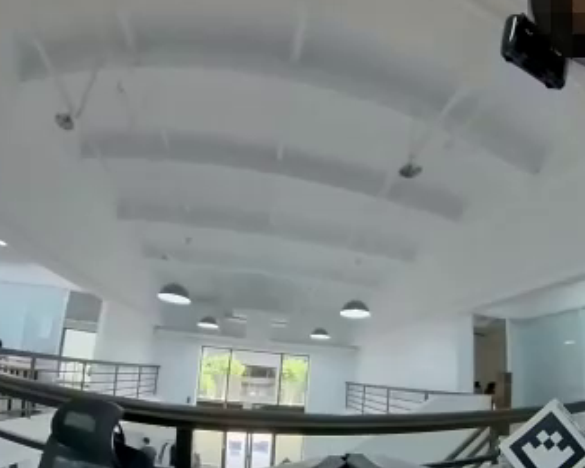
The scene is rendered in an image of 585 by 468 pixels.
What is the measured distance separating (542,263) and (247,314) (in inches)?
263.79

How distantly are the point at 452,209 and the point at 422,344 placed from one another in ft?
8.639

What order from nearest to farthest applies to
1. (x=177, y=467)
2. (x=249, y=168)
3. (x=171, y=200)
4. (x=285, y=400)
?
1. (x=177, y=467)
2. (x=249, y=168)
3. (x=171, y=200)
4. (x=285, y=400)

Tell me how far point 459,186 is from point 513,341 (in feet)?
10.809

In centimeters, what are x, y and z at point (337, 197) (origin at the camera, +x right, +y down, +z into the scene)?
(68.8, -59.2, 436.8)

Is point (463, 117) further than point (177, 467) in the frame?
Yes

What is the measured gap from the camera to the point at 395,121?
302.1 centimetres

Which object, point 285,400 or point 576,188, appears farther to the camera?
point 285,400

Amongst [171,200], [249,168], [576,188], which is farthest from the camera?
[171,200]

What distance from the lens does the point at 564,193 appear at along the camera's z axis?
7.513 feet

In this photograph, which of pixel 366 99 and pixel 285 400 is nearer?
pixel 366 99

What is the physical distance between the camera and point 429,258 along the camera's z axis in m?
4.691

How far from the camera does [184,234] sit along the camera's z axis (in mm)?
5644

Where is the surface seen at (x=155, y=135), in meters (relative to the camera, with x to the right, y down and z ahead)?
(-1.820, -1.365, 3.703)

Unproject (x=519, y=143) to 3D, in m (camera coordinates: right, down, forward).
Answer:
(2.494, -1.243, 2.588)

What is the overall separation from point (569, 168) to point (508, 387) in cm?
286.8

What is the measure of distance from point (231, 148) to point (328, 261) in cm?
319.0

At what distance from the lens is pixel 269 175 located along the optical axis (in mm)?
4175

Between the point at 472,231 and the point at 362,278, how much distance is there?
307.8 centimetres

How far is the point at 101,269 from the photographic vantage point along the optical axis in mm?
4766

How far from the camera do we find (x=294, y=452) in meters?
7.080

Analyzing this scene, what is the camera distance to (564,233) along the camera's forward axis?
2.184 m

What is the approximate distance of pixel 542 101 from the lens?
2.079m
